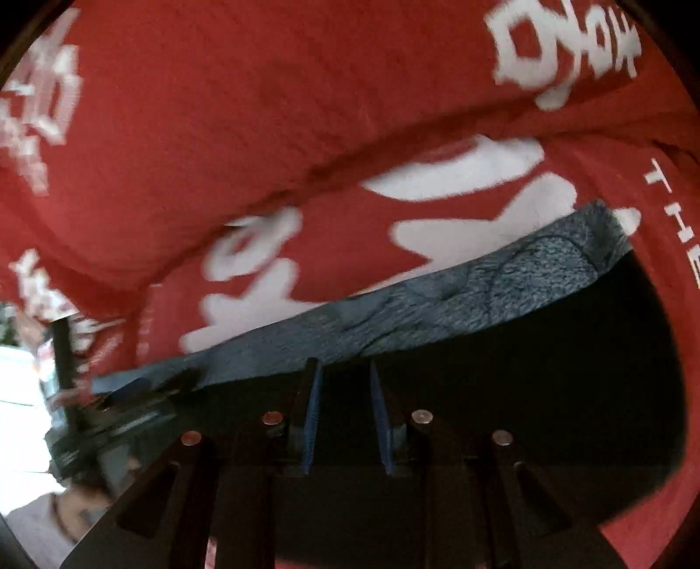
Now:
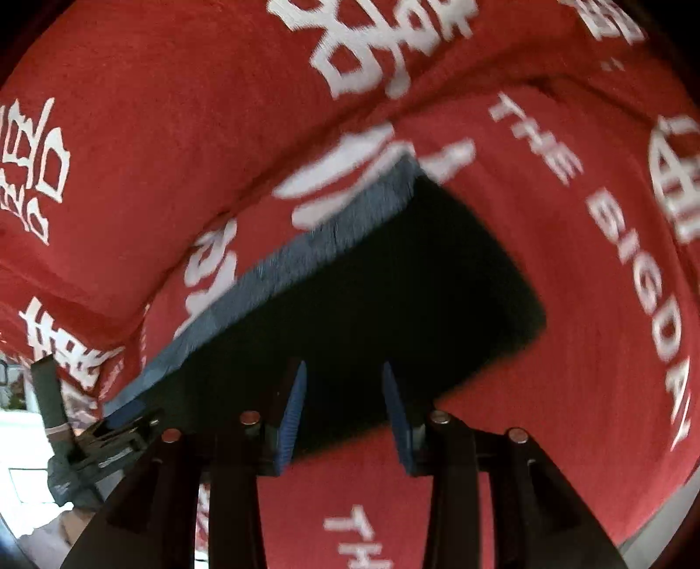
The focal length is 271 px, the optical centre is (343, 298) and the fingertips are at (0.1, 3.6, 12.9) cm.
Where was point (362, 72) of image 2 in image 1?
[537, 65]
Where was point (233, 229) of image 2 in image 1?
[294, 222]
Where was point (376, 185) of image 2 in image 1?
[558, 240]
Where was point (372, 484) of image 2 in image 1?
out of view
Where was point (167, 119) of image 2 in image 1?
[248, 44]
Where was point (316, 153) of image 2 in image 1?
[436, 147]
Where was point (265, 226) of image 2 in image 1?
[348, 233]
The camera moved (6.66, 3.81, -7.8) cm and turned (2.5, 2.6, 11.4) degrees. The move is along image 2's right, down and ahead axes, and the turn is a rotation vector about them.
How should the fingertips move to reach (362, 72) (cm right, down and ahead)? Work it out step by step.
Match in image 1: (537, 65)
Lens distortion: too large to triangulate
Depth by eye ≈ 17.4 cm
Right of the camera ≈ 1.6 cm
Down from the camera ≈ -19.6 cm
From the fingertips = (right, down, depth) − fingertips = (1.6, -19.6, 17.4) − (0.1, 3.6, 12.9) = (1.5, -23.2, 4.5) cm
Is that point where the fingertips would close? no
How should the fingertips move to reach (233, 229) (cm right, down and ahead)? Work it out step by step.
Match in image 1: (294, 222)
Lens distortion: too large to triangulate
Depth by eye ≈ 28.6 cm
Right of the camera ≈ -12.7 cm
Down from the camera ≈ -8.0 cm
From the fingertips = (right, down, depth) − fingertips = (-12.7, -8.0, 28.6) − (0.1, 3.6, 12.9) = (-12.8, -11.6, 15.7) cm
Is that point where the fingertips would close? no
